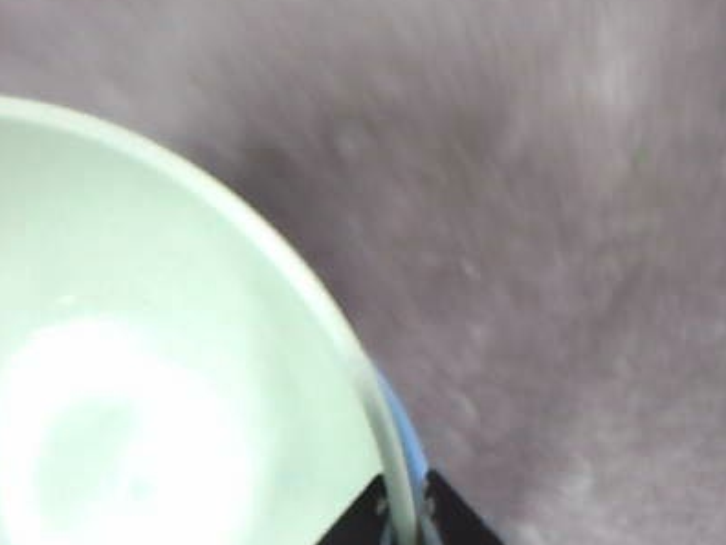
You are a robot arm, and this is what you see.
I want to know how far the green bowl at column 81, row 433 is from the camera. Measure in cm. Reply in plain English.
Seen from the camera, the green bowl at column 81, row 433 lies at a depth of 17.7 centimeters.
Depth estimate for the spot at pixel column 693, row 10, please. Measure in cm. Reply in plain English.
The spot at pixel column 693, row 10 appears at a camera distance of 22.5 centimeters.
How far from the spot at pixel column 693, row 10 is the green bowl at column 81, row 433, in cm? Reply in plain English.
In the real scene, the green bowl at column 81, row 433 and the spot at pixel column 693, row 10 are separated by 18.8 centimeters, point to point.
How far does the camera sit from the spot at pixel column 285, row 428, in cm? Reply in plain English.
The camera sees the spot at pixel column 285, row 428 at a depth of 16.6 centimeters.
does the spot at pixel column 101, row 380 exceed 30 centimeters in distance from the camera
No
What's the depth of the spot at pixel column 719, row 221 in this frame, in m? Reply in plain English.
The spot at pixel column 719, row 221 lies at roughly 0.211 meters from the camera.
